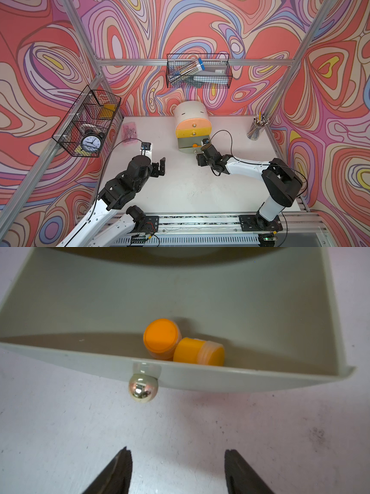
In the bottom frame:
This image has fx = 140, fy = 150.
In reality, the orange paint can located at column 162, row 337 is 3.0 cm wide.
